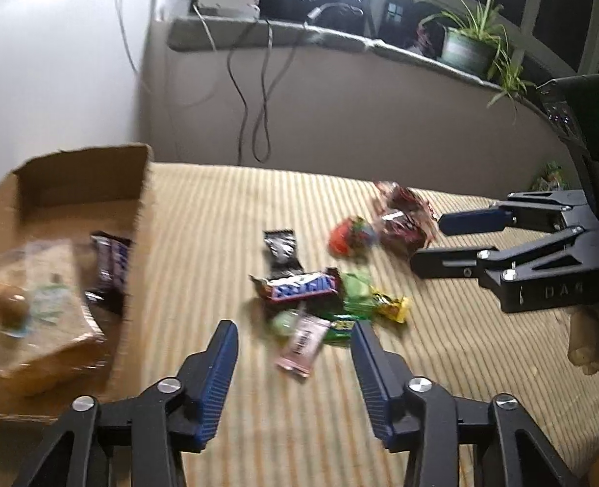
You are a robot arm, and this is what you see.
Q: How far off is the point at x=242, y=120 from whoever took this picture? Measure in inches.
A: Approximately 25 inches.
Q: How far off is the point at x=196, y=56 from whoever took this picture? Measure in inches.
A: Approximately 21 inches.
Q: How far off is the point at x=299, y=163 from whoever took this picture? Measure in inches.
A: Approximately 28 inches.
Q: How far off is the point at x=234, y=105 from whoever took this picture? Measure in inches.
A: Approximately 24 inches.
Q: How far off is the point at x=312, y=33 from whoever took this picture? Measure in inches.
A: Approximately 20 inches.
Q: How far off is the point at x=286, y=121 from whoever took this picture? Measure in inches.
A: Approximately 25 inches.
